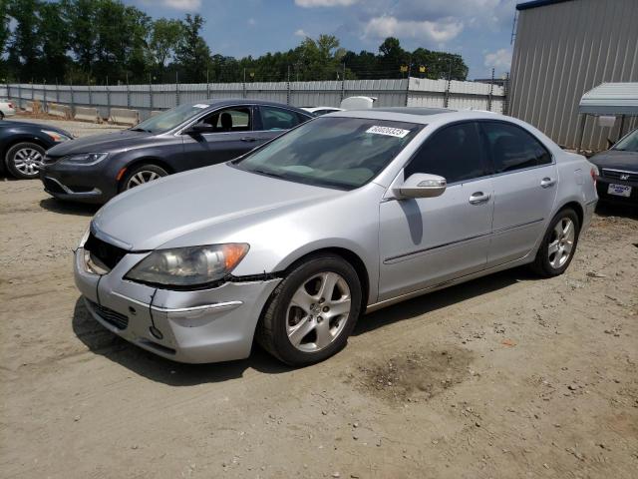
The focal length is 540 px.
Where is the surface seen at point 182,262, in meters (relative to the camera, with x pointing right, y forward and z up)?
(-0.73, 2.92, -0.13)

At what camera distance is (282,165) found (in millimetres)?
4113

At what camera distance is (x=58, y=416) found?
9.11 ft

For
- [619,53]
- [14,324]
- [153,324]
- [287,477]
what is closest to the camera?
[287,477]

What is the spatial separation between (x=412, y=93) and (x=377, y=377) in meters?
16.7

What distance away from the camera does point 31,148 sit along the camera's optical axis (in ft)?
29.3

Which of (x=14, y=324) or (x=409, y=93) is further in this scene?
(x=409, y=93)

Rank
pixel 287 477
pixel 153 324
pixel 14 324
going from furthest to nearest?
pixel 14 324 → pixel 153 324 → pixel 287 477

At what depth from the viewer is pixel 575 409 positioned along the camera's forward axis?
3035mm

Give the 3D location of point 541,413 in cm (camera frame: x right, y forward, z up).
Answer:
(122, 298, -96)

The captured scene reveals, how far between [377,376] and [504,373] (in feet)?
2.68

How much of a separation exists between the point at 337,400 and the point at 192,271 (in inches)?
41.9

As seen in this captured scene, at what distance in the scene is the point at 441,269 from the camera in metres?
3.93

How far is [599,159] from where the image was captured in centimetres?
881

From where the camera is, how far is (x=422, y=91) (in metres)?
18.8

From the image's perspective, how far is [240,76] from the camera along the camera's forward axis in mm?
70062

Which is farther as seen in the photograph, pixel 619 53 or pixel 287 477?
pixel 619 53

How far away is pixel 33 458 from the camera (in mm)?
2475

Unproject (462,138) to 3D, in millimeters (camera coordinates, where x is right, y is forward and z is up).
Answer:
(1100, 4172, 778)

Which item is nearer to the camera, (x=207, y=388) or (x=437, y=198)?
(x=207, y=388)

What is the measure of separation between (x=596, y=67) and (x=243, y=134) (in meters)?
14.4

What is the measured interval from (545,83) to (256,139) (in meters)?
14.7

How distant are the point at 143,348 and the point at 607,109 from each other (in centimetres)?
1361
